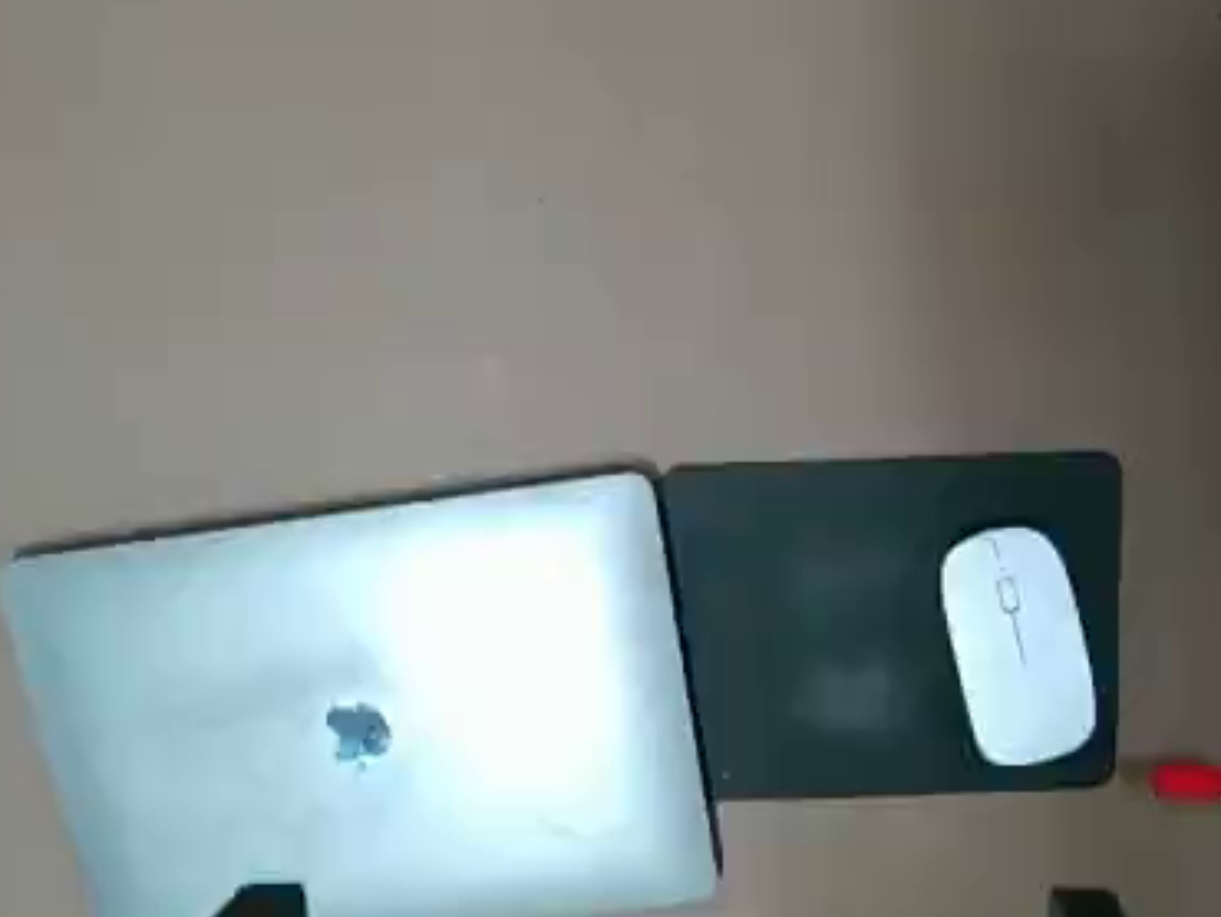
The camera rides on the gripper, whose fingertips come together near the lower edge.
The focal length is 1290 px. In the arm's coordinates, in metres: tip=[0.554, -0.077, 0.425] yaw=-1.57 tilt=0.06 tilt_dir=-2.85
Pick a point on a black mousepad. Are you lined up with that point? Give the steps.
Black mousepad: at (826, 687)
Spot straight below the gripper: (736, 435)
Gap right in the image: about 0.041 m
Gap up in the image: about -0.119 m
Image right, in the arm's axes = (cos(yaw), sin(yaw)) = (cos(-1.57), sin(-1.57)) = (0.001, -1.000)
Image up, in the arm's axes = (-sin(yaw), cos(yaw)) = (1.000, 0.001)
Move = gap right * image right + gap up * image up = 0.041 * (0.001, -1.000) + (-0.119) * (1.000, 0.001) = (-0.119, -0.041) m
Target = tip + move = (0.554, -0.077) + (-0.119, -0.041) = (0.435, -0.118) m
Distance to move = sqrt((-0.119)^2 + (-0.041)^2) = 0.126 m
Lined up (within 0.02 m)? 0.126 >= 0.02, so no
